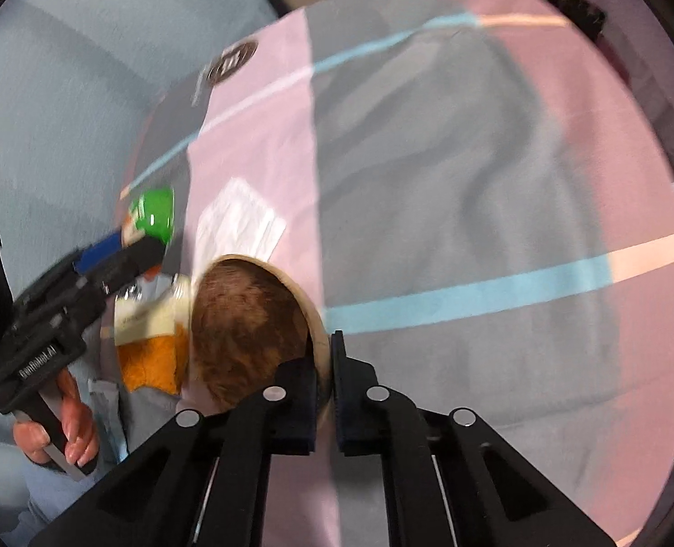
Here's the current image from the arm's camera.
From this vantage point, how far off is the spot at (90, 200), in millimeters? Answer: 286 millimeters
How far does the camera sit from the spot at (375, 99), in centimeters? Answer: 15.8 centimeters
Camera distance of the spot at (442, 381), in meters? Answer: 0.117 meters
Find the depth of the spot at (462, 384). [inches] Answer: 4.4 inches
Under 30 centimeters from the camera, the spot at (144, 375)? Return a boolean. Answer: True
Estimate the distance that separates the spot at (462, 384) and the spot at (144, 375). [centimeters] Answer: 22.9 centimeters
